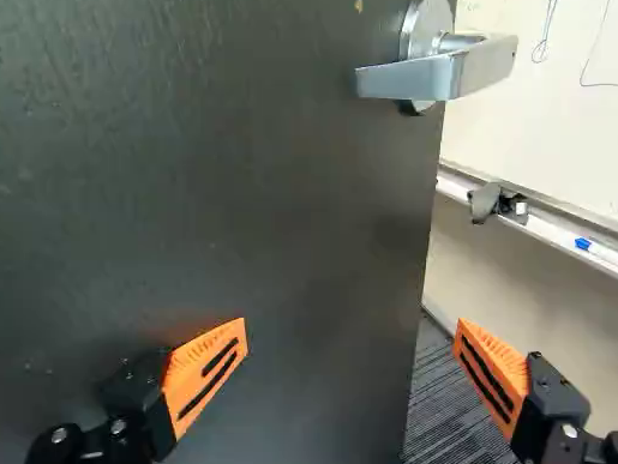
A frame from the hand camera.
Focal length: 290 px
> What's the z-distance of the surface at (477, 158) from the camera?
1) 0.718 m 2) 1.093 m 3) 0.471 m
1
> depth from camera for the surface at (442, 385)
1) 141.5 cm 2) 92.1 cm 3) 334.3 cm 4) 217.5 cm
2
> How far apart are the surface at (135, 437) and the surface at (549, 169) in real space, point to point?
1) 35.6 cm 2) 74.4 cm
2
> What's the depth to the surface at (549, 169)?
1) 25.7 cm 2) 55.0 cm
2
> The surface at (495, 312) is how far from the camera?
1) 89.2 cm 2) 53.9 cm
1
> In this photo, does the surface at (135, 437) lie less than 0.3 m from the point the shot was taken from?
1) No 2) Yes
2
